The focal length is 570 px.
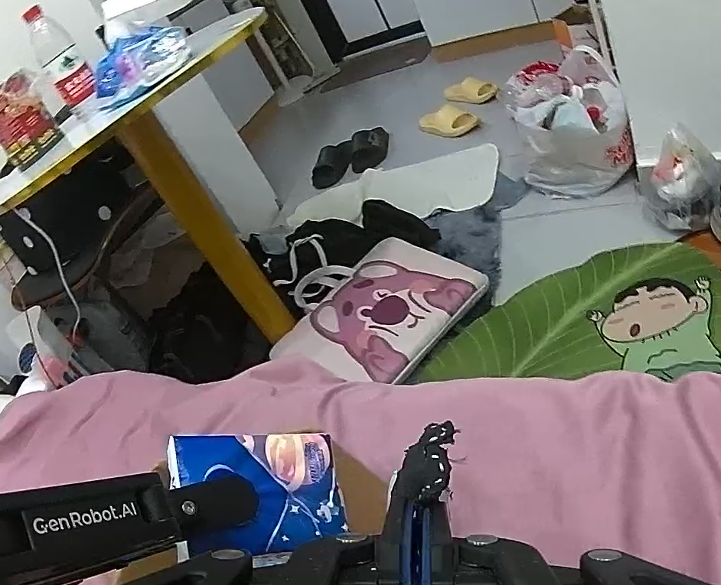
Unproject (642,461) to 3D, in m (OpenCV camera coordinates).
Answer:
(0.169, 0.099, 0.302)

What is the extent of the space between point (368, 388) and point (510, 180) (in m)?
1.095

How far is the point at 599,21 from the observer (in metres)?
1.179

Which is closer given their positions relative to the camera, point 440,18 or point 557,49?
point 557,49

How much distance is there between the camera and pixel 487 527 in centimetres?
32.3

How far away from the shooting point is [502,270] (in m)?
1.196

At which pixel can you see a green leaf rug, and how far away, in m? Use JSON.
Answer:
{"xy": [596, 322], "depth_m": 0.975}

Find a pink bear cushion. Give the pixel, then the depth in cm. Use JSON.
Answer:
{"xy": [389, 306], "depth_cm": 110.1}

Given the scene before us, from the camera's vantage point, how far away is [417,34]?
9.019ft

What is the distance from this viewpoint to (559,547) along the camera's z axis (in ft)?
0.955

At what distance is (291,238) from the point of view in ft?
4.414

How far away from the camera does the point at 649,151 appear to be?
1.117 meters

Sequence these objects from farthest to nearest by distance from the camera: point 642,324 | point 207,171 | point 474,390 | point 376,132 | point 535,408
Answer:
point 376,132 > point 207,171 > point 642,324 > point 474,390 > point 535,408

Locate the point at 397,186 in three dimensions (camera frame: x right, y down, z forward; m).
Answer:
(0.102, -0.302, 1.612)

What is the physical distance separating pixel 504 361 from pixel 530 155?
1.750 ft

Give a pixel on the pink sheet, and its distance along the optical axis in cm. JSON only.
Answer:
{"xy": [710, 467], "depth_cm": 27.4}

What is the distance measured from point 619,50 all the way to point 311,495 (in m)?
1.108

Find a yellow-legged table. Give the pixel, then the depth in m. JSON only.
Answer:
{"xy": [190, 204], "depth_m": 0.993}

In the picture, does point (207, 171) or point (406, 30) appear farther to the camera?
point (406, 30)

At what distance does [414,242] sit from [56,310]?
2.951 feet

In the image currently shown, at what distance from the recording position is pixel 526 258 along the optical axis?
119.2 centimetres
